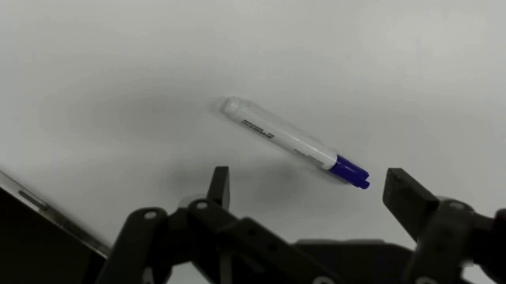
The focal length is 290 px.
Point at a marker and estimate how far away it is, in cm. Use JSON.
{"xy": [241, 111], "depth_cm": 20.9}
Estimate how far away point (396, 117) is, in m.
0.248
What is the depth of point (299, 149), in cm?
23.0
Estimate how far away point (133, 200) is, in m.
0.209
